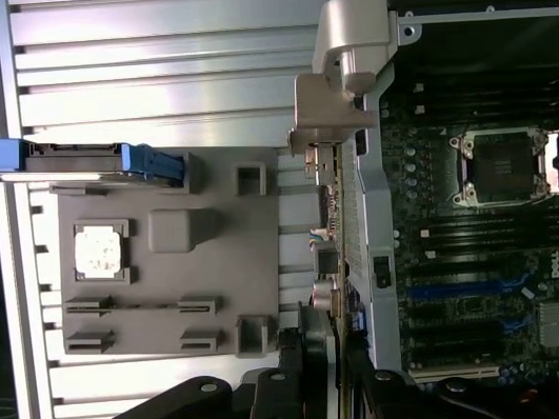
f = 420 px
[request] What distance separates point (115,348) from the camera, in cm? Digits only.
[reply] 42.0
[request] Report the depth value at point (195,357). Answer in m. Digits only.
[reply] 0.424
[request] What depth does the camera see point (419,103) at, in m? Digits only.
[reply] 0.389
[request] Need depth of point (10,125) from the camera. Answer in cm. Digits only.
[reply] 42.6
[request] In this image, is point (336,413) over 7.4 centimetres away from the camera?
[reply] yes
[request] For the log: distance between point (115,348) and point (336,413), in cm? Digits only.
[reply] 35.2
